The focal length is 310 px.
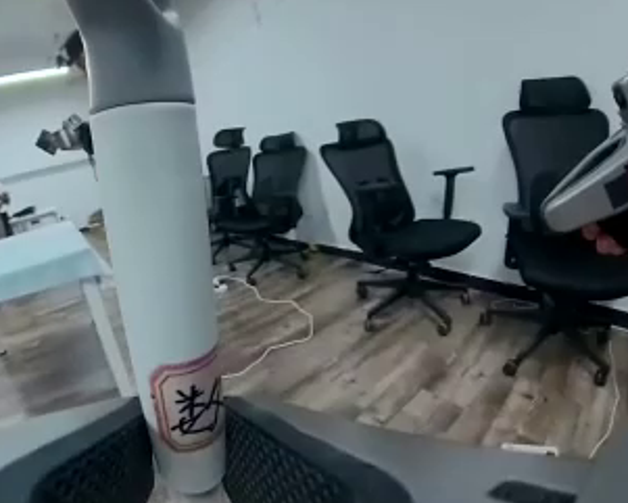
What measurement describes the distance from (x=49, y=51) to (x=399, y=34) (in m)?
4.99

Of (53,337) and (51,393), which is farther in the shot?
(53,337)

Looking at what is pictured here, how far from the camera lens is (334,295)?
2.11m

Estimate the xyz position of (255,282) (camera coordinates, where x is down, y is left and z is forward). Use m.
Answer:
(0.234, 0.419, 2.329)

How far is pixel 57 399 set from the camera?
1.07 m

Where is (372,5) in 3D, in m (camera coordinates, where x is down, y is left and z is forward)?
(-1.546, -0.494, 1.836)

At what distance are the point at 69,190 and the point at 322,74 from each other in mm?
4903

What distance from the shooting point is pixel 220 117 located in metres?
3.23

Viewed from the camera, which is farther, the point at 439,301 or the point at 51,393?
the point at 439,301

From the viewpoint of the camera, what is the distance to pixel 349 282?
2282mm

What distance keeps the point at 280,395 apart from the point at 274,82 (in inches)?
97.06

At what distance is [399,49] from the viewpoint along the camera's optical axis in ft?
6.12

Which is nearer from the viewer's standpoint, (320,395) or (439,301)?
(320,395)

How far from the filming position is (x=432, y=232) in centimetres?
170.1

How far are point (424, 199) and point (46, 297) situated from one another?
324.2cm

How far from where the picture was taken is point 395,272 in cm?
235.7

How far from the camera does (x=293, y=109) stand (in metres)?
2.57
